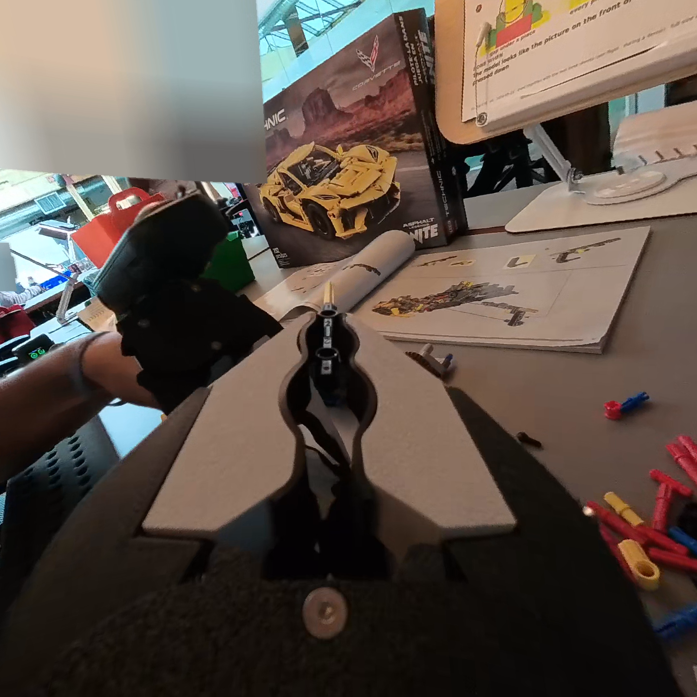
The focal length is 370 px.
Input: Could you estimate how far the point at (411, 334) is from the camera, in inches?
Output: 13.9
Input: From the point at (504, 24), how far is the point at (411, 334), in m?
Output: 0.329
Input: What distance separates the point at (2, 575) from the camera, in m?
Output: 0.250
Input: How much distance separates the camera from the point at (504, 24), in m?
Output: 0.391
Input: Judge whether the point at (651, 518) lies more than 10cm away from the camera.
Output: yep
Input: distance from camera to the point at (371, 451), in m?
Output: 0.078
